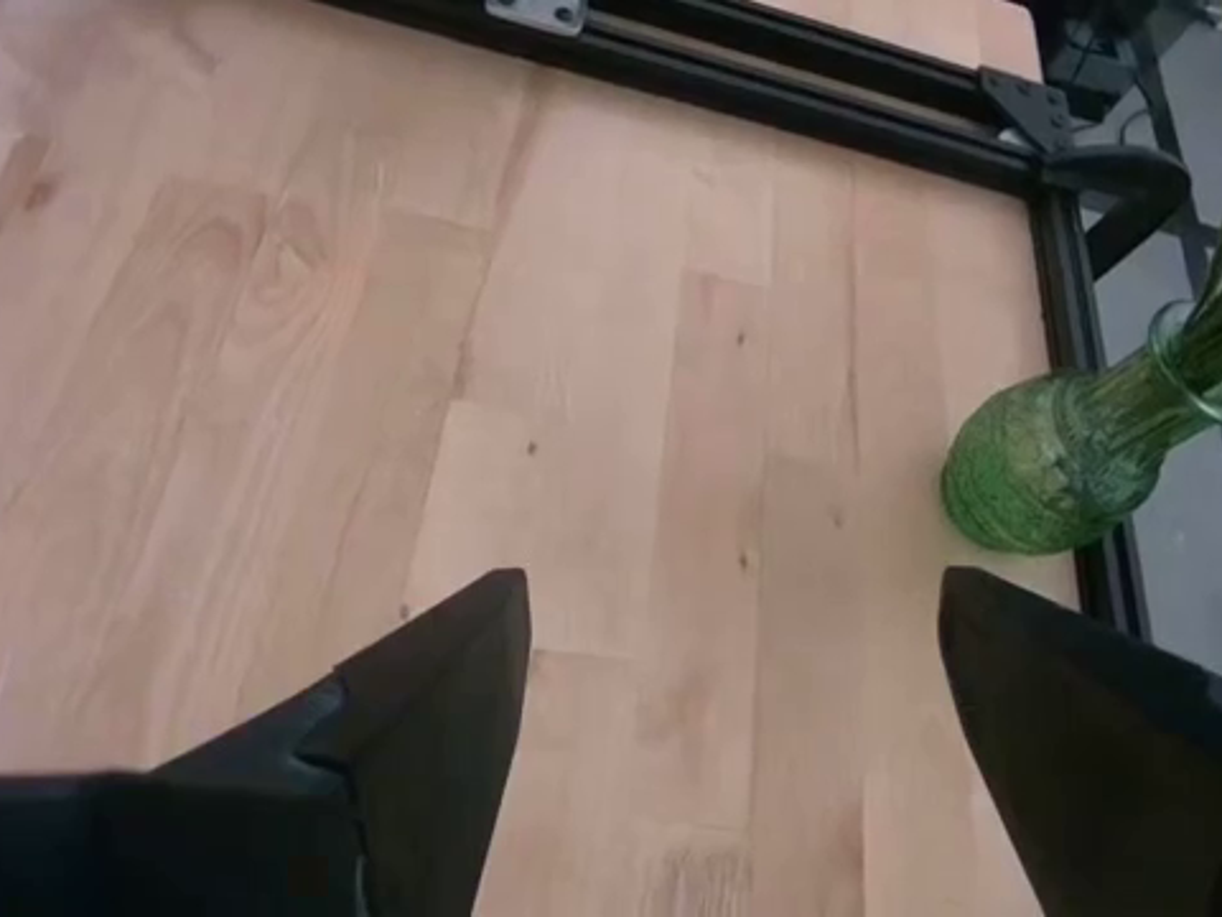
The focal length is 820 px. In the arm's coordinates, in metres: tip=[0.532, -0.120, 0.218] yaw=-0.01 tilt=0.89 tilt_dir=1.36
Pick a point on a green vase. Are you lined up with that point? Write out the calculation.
Green vase: at (1065, 444)
Going straight down, the gripper lands at: (542, 796)
Offset right in the picture: about 0.189 m
Offset up in the picture: about 0.128 m
Picture right, in the arm's axes = (cos(yaw), sin(yaw)) = (cos(-0.01), sin(-0.01)) = (1.000, -0.010)
Picture up, in the arm's axes = (-sin(yaw), cos(yaw)) = (0.010, 1.000)
Move = offset right * picture right + offset up * picture up = 0.189 * (1.000, -0.010) + 0.128 * (0.010, 1.000) = (0.190, 0.126) m
Target = tip + move = (0.532, -0.120) + (0.190, 0.126) = (0.722, 0.006) m
Length of the move = sqrt(0.190^2 + 0.126^2) = 0.228 m
Lined up (within 0.02 m)? 0.228 >= 0.02, so no
